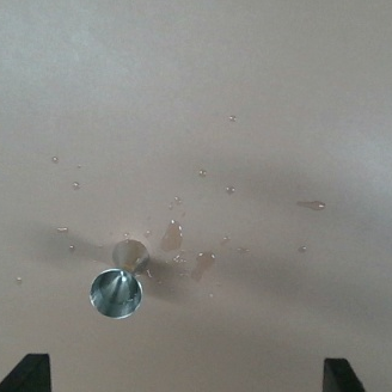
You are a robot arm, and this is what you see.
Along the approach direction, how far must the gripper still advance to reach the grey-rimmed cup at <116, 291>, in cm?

About 26.2cm.

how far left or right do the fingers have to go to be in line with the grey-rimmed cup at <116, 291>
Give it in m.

Left by 0.083m.

